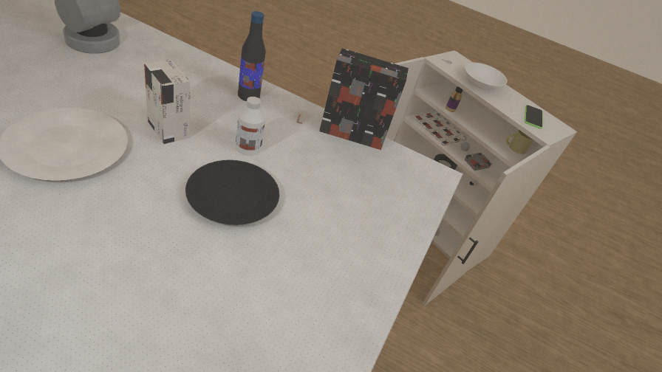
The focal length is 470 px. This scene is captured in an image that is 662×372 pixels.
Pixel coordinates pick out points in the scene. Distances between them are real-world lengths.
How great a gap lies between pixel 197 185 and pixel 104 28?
0.616 metres

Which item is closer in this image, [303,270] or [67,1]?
[303,270]

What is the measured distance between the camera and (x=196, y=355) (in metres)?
0.731

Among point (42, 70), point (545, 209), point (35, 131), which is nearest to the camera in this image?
point (35, 131)

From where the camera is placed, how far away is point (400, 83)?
1089 millimetres

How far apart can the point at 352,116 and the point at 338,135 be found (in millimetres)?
71

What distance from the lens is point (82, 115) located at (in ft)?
3.470

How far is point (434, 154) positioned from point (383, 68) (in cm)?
127.8

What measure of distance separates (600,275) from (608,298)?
0.467 feet

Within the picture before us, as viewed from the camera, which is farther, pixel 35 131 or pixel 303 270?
pixel 35 131

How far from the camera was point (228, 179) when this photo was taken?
1019mm

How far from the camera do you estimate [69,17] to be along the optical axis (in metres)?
1.208

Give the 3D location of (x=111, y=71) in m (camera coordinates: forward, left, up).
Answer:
(1.221, 0.571, 0.297)

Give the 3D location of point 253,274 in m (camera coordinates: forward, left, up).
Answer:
(0.861, 0.143, -0.162)

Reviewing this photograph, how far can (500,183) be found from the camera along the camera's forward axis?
1.544 m

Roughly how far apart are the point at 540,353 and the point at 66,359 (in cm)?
188.0

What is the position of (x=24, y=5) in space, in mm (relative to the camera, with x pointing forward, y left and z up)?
(1366, 892, 526)

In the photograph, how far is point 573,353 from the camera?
6.643 ft

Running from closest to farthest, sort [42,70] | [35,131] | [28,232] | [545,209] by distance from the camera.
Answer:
[28,232] < [35,131] < [42,70] < [545,209]

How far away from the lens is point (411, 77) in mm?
2050

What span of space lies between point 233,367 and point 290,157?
53.2 cm

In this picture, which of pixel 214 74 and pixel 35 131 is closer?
pixel 35 131

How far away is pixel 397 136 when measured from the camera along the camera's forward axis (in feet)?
7.520
